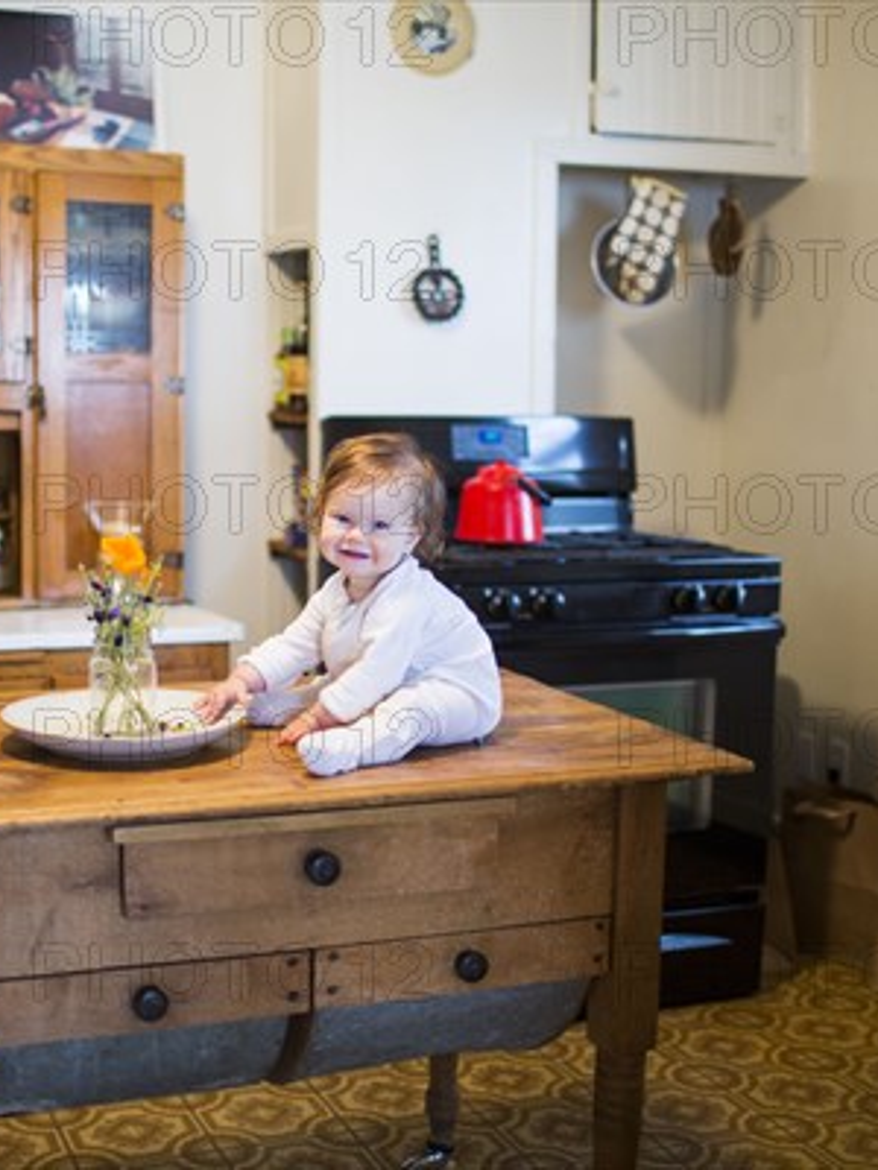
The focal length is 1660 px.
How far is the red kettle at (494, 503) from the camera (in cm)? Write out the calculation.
Opposite edges: (457, 500), (546, 500)
Physical size ≈ 19.8 cm
Apparent size = 546 - 457 = 89 px
Distance = focal length × physical size / apparent size = 1660 × 19.8 / 89 = 369.3 cm
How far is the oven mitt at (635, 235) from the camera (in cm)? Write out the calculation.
Opposite edges: (648, 176), (627, 304)
Physical size ≈ 32.3 cm
Apparent size = √((648 - 627)² + (304 - 176)²) = 130 px
Distance = focal length × physical size / apparent size = 1660 × 32.3 / 130 = 412.4 cm
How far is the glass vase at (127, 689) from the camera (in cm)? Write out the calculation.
Opposite edges: (123, 645), (123, 734)
Physical size ≈ 11.7 cm
Apparent size = 734 - 645 = 89 px
Distance = focal length × physical size / apparent size = 1660 × 11.7 / 89 = 218.2 cm
